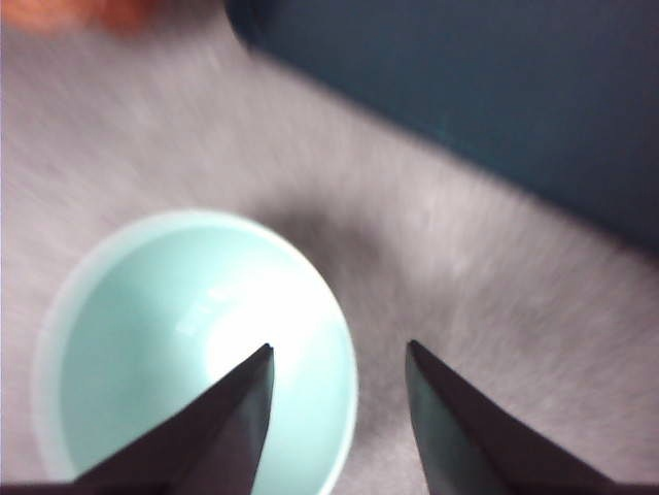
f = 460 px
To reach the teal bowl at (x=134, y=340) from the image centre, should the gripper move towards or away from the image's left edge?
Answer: towards
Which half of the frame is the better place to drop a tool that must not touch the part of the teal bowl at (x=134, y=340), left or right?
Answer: right
